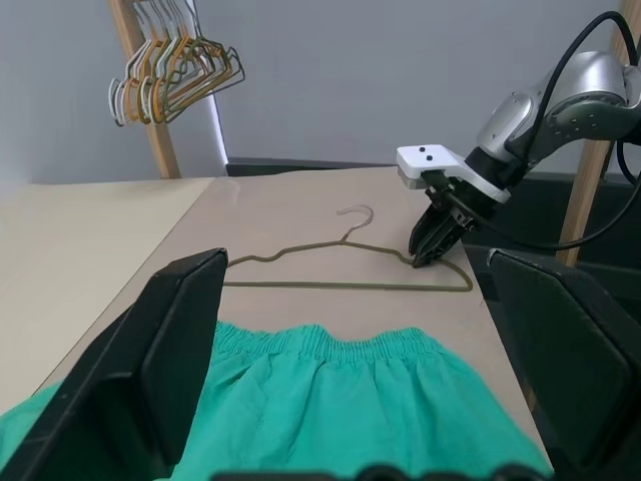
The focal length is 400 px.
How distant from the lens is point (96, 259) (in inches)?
19.18

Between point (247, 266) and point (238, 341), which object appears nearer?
point (238, 341)

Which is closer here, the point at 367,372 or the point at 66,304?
the point at 367,372

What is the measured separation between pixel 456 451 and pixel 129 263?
1.347 feet

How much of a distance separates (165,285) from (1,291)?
19.67 inches

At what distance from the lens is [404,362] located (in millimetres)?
273

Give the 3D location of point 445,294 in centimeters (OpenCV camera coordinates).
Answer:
(11.9, 4.7, 36.4)

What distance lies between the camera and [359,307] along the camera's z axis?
36.1cm

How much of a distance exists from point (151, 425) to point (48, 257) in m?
0.546

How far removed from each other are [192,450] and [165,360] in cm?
19.9

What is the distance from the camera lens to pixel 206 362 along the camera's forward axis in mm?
87

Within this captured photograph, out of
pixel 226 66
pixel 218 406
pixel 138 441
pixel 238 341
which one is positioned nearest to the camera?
pixel 138 441

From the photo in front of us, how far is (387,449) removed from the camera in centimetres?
22.2

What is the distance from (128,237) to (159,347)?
0.521 m

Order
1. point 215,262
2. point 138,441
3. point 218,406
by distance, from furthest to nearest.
1. point 218,406
2. point 215,262
3. point 138,441

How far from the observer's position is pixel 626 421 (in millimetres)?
60

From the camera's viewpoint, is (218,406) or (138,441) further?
(218,406)

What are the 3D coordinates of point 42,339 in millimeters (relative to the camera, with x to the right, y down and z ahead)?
(-261, 90, 366)

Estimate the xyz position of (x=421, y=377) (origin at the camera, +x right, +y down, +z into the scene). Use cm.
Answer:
(6.8, 8.8, 25.5)

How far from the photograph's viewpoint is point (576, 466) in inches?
2.77

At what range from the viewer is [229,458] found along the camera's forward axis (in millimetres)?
225

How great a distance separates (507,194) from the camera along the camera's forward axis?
367mm

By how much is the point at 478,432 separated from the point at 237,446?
0.454 ft
